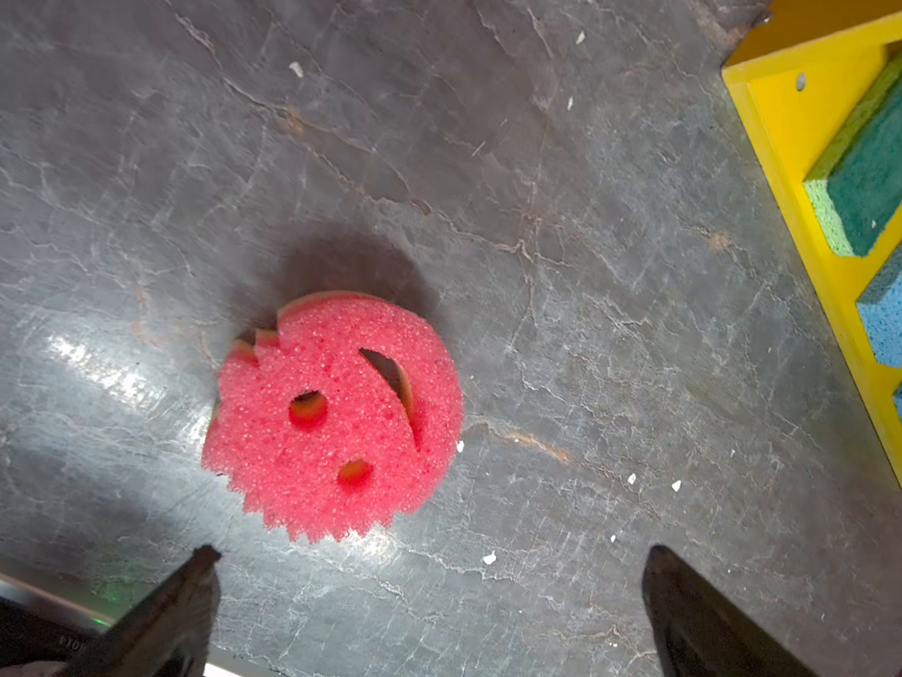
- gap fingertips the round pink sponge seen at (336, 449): 9.2 centimetres.
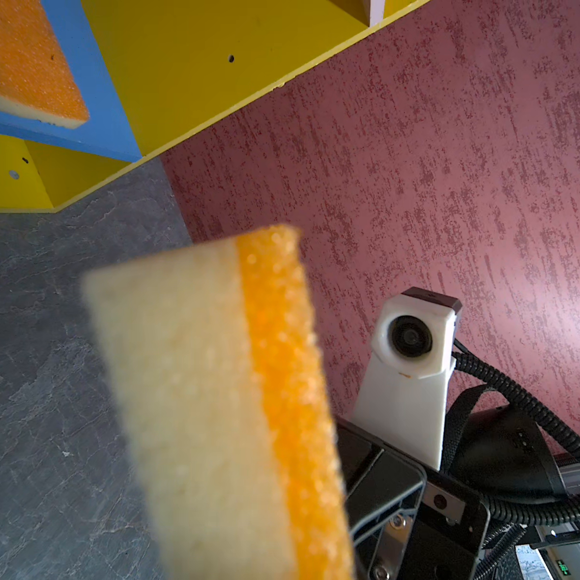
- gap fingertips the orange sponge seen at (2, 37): 29.9 centimetres.
